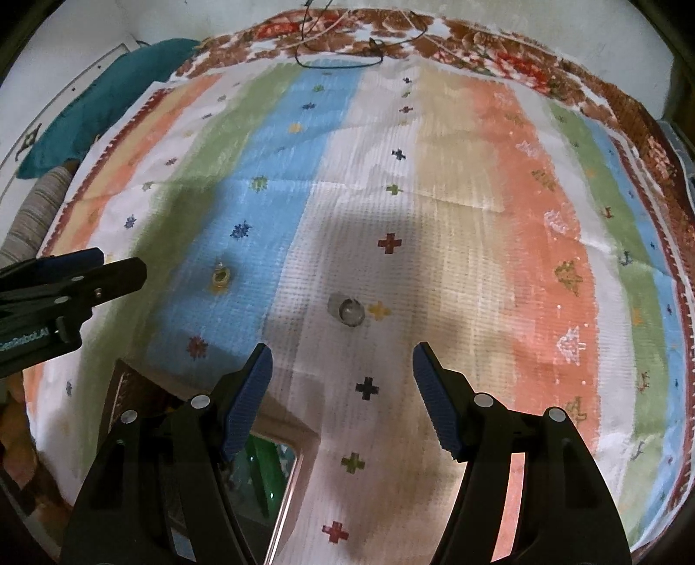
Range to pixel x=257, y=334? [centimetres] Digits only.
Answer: 19.8
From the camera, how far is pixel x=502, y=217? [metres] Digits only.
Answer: 0.226
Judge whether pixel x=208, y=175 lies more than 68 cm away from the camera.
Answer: no
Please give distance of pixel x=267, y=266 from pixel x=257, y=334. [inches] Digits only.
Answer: 2.3
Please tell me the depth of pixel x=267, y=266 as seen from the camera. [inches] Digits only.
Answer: 8.7
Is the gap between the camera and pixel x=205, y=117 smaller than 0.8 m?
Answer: yes
